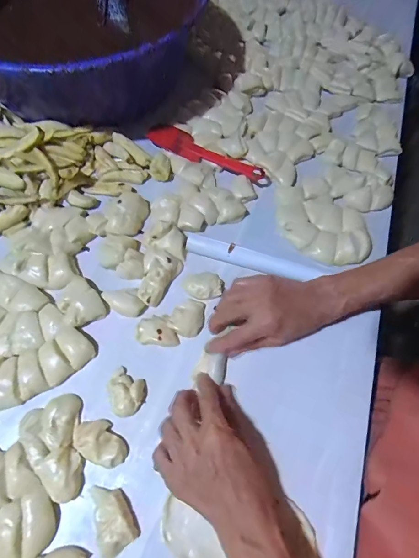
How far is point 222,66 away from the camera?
60.5cm

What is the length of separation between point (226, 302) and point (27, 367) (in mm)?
238

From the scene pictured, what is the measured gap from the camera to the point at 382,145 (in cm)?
55.4

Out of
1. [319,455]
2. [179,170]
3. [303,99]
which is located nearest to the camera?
[319,455]

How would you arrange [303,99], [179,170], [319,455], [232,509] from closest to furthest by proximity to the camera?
1. [232,509]
2. [319,455]
3. [179,170]
4. [303,99]

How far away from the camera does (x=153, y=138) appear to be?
528 mm

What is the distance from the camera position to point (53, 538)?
31.8 cm

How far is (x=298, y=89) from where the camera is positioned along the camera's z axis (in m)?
0.605

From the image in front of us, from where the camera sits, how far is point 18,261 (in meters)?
0.431

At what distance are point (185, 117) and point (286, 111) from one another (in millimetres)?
174

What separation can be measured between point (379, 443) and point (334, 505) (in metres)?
0.095

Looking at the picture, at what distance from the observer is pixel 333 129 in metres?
0.568

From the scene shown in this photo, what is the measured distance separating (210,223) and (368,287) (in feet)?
0.738

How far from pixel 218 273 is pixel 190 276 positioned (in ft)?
0.125

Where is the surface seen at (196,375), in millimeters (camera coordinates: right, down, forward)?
(-16, 114, 389)

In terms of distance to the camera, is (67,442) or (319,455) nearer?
(67,442)

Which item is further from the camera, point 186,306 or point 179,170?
point 179,170

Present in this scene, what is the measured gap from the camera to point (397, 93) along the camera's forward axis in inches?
24.47

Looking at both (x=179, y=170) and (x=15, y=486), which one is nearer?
(x=15, y=486)

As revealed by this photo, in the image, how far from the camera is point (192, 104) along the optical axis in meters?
0.561

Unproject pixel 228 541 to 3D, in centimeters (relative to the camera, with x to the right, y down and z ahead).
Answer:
(1.6, 22.1, 27.7)

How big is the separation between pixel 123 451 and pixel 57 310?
18.3cm

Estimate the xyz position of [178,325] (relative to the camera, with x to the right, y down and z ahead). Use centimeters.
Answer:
(-3.8, 5.7, 40.3)
